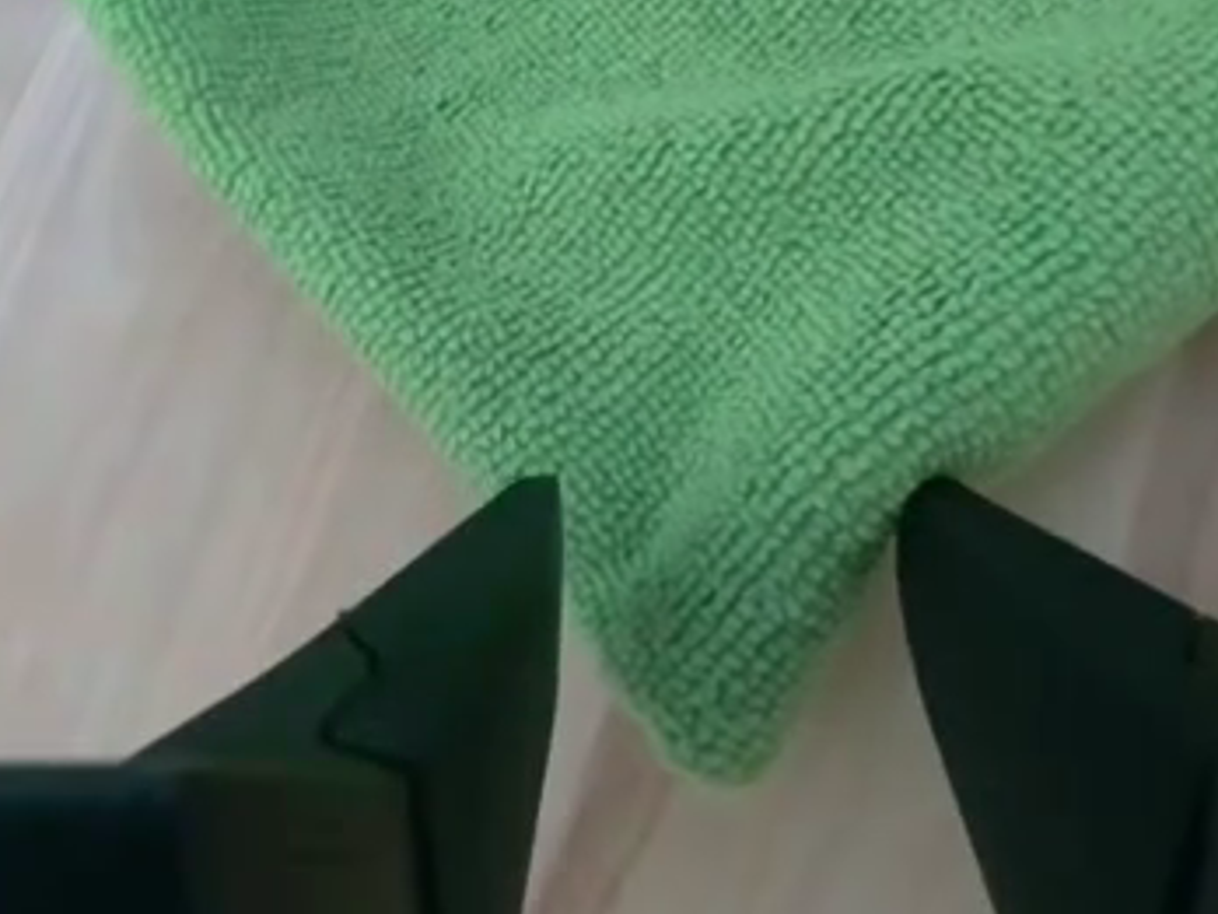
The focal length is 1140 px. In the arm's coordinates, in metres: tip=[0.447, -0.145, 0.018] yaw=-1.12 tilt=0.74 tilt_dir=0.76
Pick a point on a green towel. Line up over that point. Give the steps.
Green towel: pixel (904, 152)
Where the gripper would land: (737, 532)
Error right in the picture ≈ 0.020 m
Error up in the picture ≈ 0.041 m
Picture right, in the arm's axes = (cos(yaw), sin(yaw)) = (cos(-1.12), sin(-1.12)) = (0.436, -0.900)
Picture up, in the arm's axes = (-sin(yaw), cos(yaw)) = (0.900, 0.436)
Move = error right × picture right + error up × picture up = 0.020 × (0.436, -0.900) + 0.041 × (0.900, 0.436) = (0.046, 0.000) m
Goal = tip + move = (0.447, -0.145) + (0.046, 0.000) = (0.493, -0.145) m
Distance to move = √(0.046² + 0.000²) = 0.046 m
Lined up already (within 0.02 m)? 0.046 ≥ 0.02, so no
